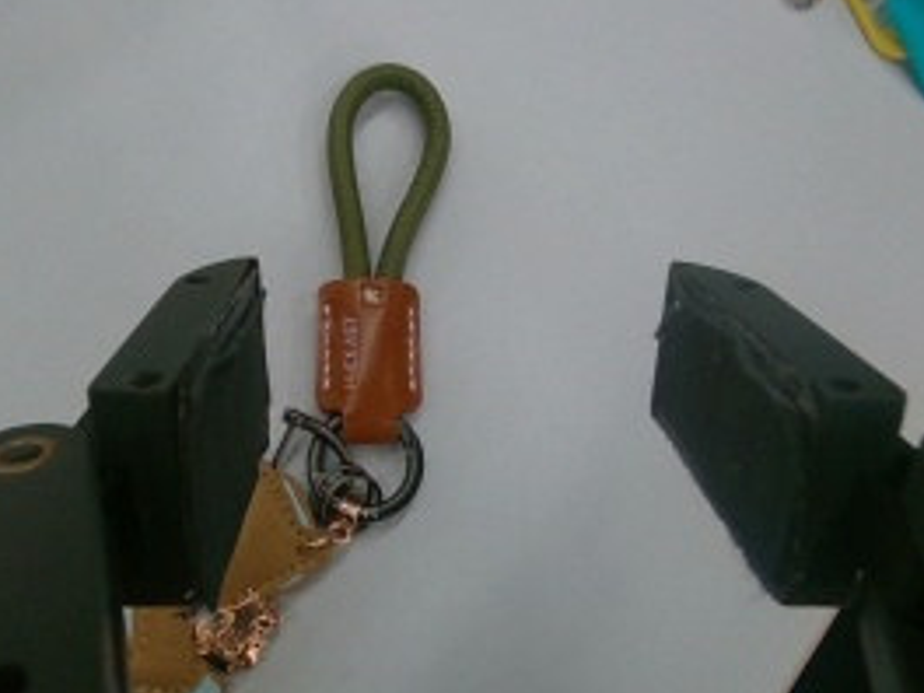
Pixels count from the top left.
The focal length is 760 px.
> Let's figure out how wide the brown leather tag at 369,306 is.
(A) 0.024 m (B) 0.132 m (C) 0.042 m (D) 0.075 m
(A) 0.024 m
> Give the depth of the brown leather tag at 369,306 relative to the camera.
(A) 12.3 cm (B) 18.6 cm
(B) 18.6 cm
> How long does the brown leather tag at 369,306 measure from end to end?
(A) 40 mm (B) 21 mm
(A) 40 mm
